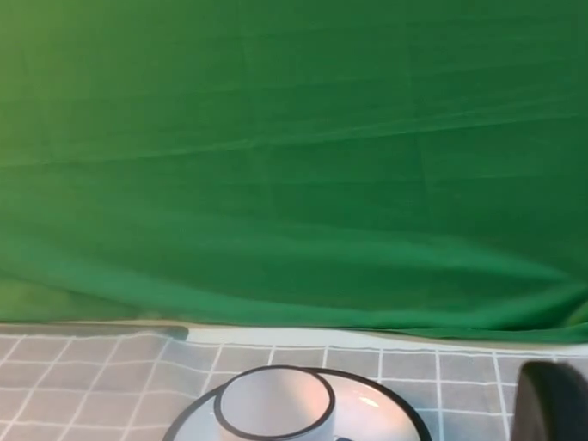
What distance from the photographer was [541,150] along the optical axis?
60.7cm

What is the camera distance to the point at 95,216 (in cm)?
70.1

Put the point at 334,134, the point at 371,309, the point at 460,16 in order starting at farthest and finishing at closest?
1. the point at 371,309
2. the point at 334,134
3. the point at 460,16

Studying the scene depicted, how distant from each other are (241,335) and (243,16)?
281 mm

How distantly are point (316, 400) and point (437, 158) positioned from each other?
233 mm

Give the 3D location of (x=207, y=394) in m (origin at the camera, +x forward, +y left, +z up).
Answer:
(0.603, 0.066, -0.134)

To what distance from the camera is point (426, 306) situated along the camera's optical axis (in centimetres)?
68.4

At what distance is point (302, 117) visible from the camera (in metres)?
0.63

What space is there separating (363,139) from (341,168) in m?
0.03

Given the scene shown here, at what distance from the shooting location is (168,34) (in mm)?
611

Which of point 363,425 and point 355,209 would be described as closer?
point 363,425

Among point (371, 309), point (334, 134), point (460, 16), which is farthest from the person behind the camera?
point (371, 309)

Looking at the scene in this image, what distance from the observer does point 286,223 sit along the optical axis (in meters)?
0.67

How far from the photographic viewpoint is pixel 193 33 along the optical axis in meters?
0.61

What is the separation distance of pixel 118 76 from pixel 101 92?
0.02m

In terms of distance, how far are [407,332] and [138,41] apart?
1.096 feet

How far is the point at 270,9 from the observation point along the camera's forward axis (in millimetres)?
588

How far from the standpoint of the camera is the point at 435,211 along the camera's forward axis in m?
0.65

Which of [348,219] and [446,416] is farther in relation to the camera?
[348,219]

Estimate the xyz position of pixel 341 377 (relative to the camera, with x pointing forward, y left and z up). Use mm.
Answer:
(608, -37, -123)

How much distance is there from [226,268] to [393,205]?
6.45 inches

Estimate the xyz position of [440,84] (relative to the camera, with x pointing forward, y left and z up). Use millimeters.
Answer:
(595, -112, 104)
